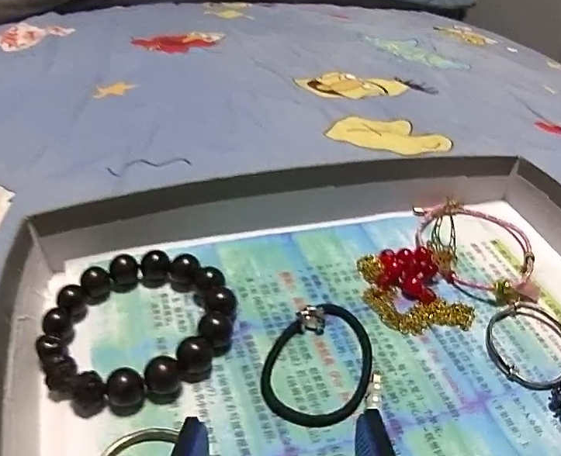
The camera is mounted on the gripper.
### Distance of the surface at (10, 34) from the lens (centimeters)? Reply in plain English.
About 66.9 centimeters from the camera.

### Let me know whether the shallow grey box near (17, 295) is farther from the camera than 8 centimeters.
yep

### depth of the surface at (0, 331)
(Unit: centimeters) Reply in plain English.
About 15.5 centimeters.

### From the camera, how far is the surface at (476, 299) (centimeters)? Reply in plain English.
Estimated at 22.0 centimeters.

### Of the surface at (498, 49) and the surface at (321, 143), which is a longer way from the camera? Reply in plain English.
Looks like the surface at (498, 49).

